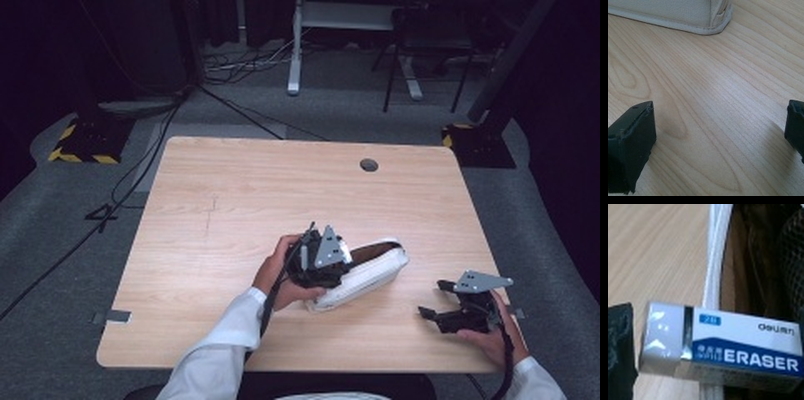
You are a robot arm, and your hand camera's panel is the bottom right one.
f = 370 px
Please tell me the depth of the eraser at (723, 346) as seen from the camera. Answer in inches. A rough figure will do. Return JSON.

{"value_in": 4}

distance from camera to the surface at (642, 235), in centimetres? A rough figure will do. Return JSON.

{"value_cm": 35}

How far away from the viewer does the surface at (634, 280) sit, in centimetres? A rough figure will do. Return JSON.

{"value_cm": 31}

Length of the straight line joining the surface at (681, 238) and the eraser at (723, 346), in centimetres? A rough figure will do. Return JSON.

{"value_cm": 24}

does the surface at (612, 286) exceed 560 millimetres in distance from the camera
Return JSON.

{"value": false}

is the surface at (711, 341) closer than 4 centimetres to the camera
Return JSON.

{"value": false}

